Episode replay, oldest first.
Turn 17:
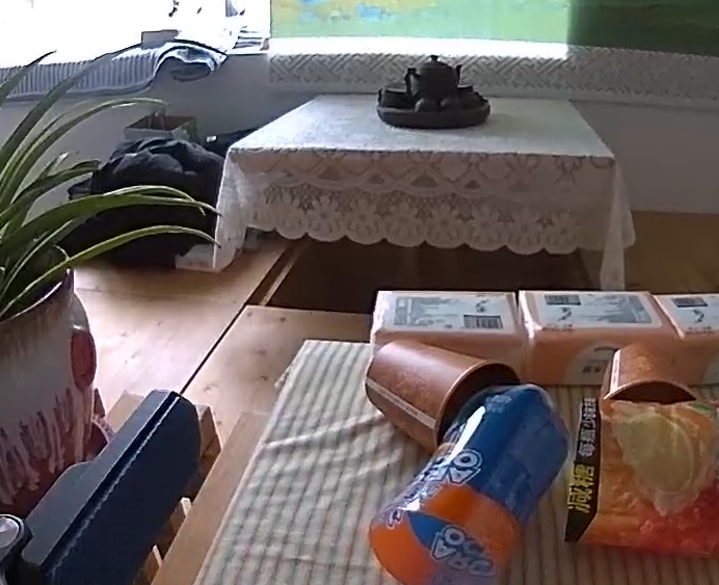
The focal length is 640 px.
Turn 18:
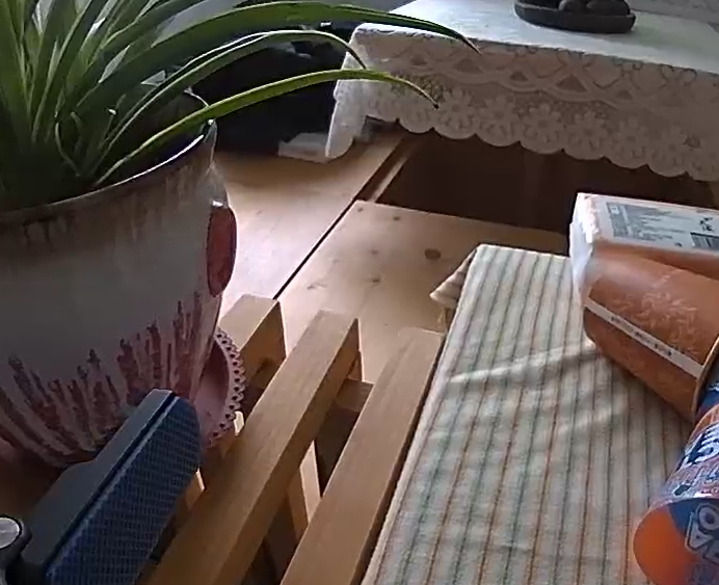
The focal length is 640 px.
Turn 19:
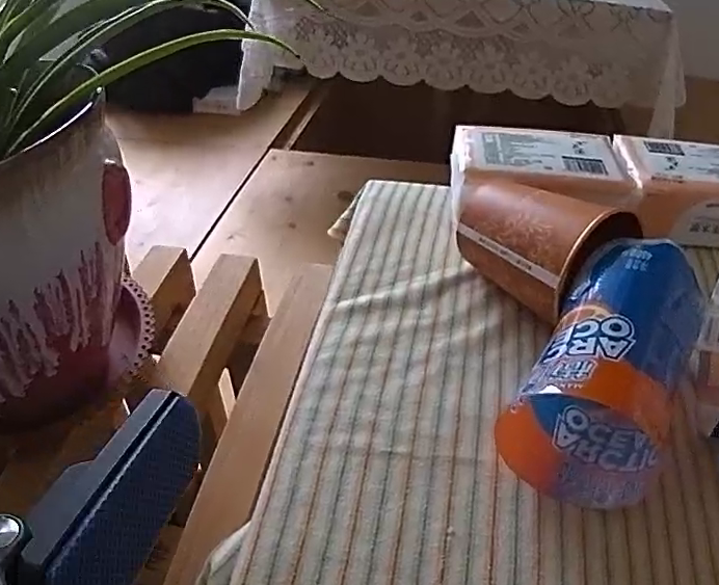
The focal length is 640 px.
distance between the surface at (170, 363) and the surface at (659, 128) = 0.93 m
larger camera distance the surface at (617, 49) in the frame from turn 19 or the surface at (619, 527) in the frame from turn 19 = the surface at (617, 49) in the frame from turn 19
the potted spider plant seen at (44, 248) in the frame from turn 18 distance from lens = 0.19 m
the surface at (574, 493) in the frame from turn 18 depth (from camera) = 0.26 m
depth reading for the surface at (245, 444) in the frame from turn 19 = 0.30 m
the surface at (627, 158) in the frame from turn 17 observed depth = 1.72 m
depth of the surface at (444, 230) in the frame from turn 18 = 1.09 m
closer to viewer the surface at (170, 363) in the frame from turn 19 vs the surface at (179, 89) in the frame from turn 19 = the surface at (170, 363) in the frame from turn 19
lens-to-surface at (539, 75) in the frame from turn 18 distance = 0.96 m
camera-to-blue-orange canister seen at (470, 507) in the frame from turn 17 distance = 0.28 m
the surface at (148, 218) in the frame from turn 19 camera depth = 1.00 m
